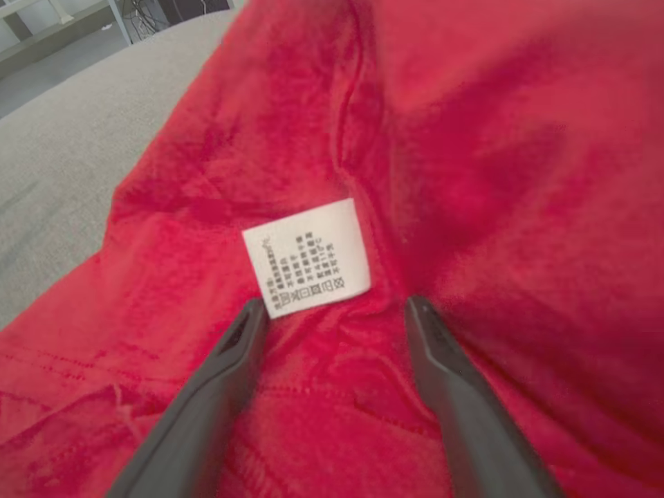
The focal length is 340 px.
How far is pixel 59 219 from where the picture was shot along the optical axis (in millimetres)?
210

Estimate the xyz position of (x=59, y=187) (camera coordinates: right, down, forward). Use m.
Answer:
(-0.189, -0.043, 0.237)

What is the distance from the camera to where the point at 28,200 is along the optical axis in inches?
9.33

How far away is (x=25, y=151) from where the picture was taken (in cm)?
29.2

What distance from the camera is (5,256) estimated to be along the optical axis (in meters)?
0.202

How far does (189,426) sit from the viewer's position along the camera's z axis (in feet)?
0.203

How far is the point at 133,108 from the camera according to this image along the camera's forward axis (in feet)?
0.962

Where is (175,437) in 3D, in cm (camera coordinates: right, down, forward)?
(-2.9, 3.4, 5.9)

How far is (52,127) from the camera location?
31.4cm

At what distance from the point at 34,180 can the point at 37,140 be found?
7.6cm

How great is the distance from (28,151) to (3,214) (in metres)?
0.087

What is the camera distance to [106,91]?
0.345 metres

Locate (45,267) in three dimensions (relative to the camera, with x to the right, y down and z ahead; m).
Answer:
(-0.156, 0.010, 0.183)

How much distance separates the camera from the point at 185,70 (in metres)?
0.329
